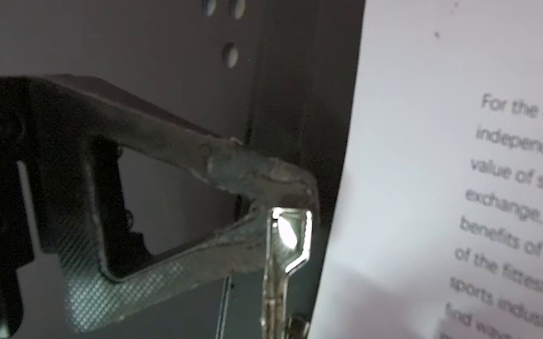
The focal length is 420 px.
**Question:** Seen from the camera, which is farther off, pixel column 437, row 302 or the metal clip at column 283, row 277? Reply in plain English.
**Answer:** Looks like the metal clip at column 283, row 277.

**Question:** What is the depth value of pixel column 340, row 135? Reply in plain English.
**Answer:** Its depth is about 110 mm.

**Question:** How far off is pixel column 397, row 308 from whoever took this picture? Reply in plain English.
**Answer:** That's 96 mm.

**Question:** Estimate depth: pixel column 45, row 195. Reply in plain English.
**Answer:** Approximately 132 mm.

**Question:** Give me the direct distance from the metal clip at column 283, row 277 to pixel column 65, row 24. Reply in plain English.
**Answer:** 175 mm

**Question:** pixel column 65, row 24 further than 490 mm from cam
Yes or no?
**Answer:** no

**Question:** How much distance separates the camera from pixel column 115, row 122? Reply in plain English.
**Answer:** About 119 mm from the camera.

